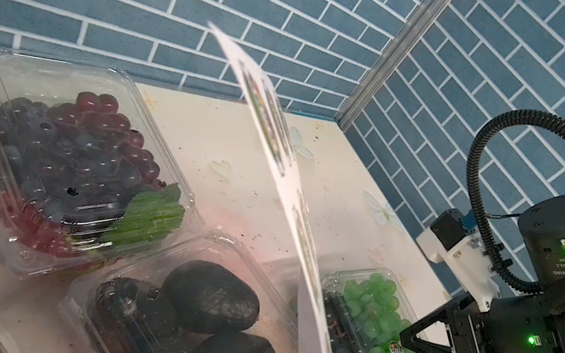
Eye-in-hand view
**Question:** Is the spot at pixel x=184, y=75 more than 20 inches from where the picture was taken? (yes/no)
**Answer:** Yes.

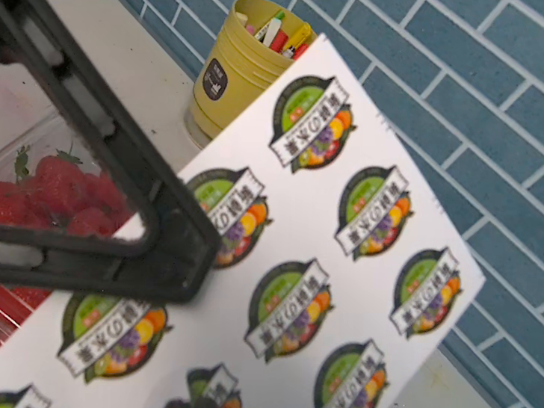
**Question:** Is the spot at pixel x=475, y=324 more than 10 inches from where the picture was taken? (yes/no)
**Answer:** Yes.

